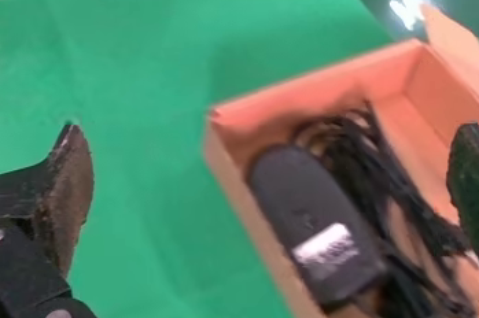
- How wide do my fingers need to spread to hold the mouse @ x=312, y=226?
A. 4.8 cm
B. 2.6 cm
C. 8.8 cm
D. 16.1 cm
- A.
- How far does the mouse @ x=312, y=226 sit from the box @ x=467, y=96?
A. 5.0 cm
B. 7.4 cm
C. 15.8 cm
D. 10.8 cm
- C.
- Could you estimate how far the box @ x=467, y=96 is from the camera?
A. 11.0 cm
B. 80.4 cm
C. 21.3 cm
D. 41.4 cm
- D.
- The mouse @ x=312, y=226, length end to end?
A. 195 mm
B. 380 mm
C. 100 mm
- C.
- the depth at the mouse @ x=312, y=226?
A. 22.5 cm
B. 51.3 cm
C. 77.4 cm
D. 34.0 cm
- D.
